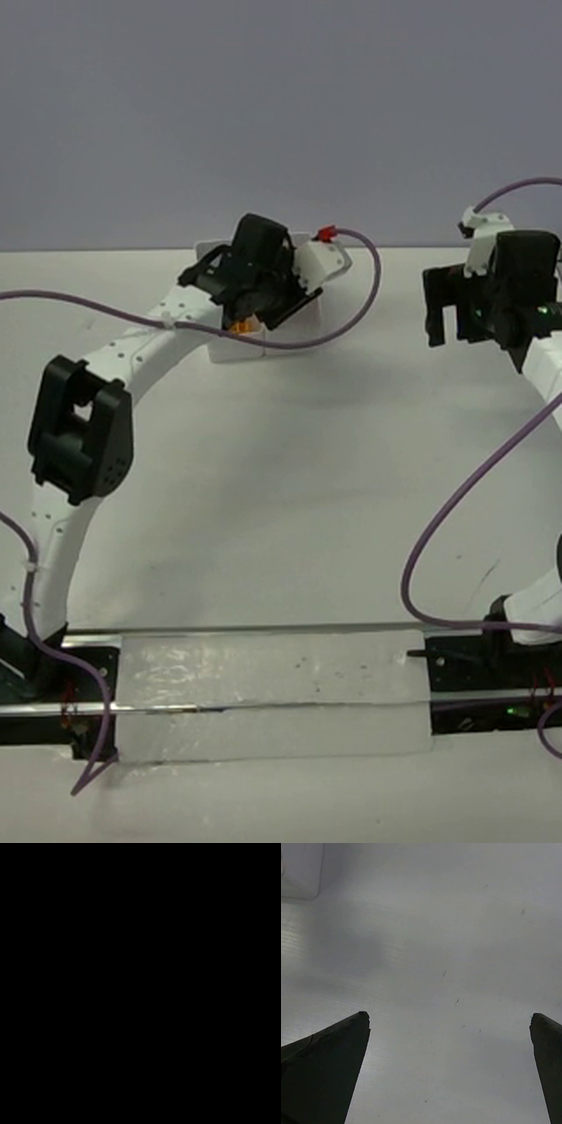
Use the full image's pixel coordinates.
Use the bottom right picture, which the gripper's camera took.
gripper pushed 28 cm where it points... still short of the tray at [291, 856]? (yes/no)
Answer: No
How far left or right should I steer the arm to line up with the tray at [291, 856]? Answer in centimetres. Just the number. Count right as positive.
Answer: -15.6
